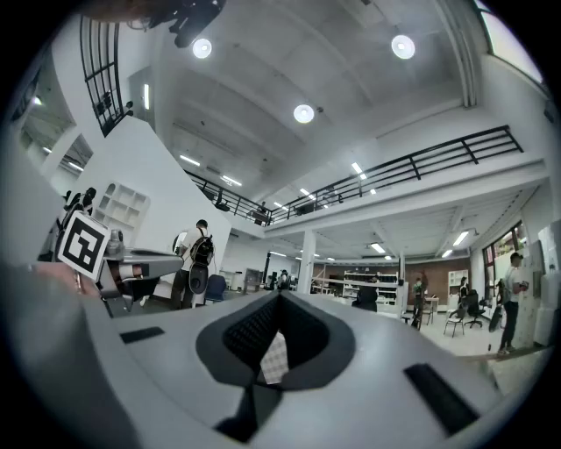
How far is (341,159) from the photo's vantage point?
5.376m

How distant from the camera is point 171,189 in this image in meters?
2.374

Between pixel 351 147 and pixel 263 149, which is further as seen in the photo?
pixel 263 149

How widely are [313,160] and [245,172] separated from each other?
4.318 m

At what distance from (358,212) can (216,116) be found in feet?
21.285

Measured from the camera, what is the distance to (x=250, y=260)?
20.495 feet

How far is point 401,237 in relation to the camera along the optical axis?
337.2 cm

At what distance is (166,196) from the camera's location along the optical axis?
7.480 ft

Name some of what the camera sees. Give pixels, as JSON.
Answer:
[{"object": "checked cloth", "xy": [274, 358]}]

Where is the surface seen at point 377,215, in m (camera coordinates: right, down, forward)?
(1.782, -0.191, 2.207)

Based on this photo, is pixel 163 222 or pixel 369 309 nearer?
pixel 369 309

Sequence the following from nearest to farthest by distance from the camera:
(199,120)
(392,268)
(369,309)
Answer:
(369,309), (199,120), (392,268)

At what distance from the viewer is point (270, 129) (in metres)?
4.857

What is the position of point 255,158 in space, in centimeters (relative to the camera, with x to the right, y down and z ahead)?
(-147.4, -349.9, 637.7)

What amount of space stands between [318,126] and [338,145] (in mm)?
1327

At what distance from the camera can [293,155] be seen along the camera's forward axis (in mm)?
5933

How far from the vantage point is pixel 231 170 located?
7366 mm

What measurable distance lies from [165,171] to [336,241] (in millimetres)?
5731
